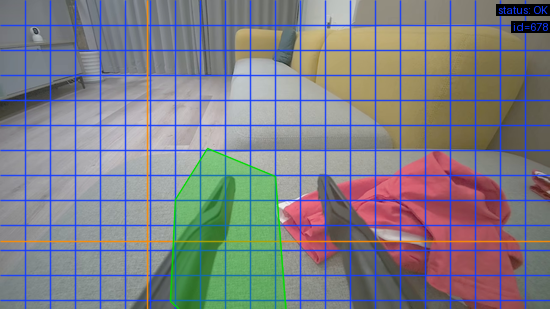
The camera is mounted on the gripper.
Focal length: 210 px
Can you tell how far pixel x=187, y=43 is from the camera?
3.16 m
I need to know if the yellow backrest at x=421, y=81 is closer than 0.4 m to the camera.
no
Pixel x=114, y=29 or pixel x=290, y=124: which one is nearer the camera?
pixel x=290, y=124
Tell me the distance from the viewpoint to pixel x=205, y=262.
0.07 m
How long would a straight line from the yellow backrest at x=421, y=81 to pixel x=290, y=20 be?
3.25 m
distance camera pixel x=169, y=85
2.65 m
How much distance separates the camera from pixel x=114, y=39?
3.01 m
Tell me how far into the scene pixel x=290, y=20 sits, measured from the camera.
3.21 m
